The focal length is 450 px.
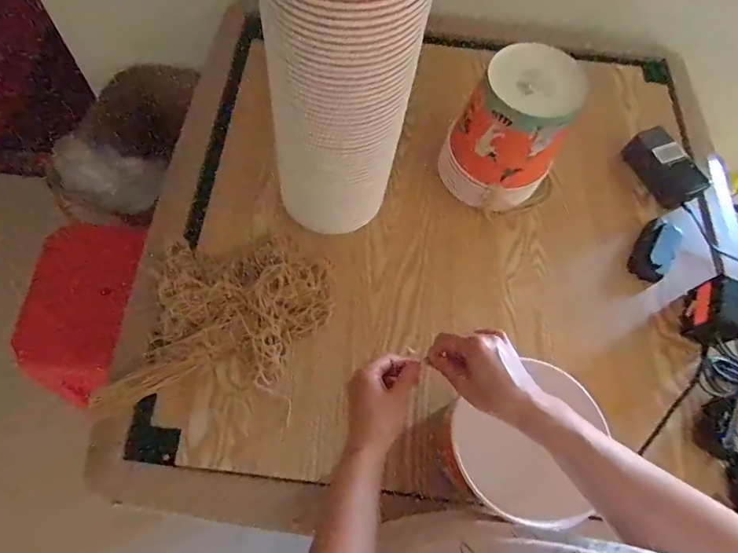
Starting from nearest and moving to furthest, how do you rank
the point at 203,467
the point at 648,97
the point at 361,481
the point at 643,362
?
1. the point at 361,481
2. the point at 203,467
3. the point at 643,362
4. the point at 648,97

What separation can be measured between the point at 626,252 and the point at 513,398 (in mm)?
438

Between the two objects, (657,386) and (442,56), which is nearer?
(657,386)

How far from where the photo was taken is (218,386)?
0.58 meters

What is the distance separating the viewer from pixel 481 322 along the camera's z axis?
667mm

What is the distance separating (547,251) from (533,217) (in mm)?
59

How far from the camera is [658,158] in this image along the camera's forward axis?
0.78m

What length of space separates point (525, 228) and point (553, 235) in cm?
4.5

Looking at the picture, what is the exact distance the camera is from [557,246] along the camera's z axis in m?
0.74

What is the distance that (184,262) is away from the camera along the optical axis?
61.2 cm

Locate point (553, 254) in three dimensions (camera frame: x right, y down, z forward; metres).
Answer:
(0.286, -0.034, 0.732)

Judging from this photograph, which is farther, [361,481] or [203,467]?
[203,467]

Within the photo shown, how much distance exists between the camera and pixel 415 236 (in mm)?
719

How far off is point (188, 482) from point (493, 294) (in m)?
0.49

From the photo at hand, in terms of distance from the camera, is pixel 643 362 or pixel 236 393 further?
pixel 643 362

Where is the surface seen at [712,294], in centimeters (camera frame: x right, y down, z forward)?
(48.2, 2.6, 67.9)

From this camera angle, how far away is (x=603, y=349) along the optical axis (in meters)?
0.69

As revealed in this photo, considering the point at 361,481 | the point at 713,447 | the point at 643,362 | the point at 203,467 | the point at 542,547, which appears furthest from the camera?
the point at 643,362

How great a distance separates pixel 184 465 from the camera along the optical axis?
539 mm

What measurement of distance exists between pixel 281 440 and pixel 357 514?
18.7 cm

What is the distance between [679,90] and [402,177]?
0.60 meters

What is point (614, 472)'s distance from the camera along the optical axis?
39.1 centimetres

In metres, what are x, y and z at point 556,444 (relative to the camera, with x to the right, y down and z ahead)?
(0.165, 0.150, 0.417)
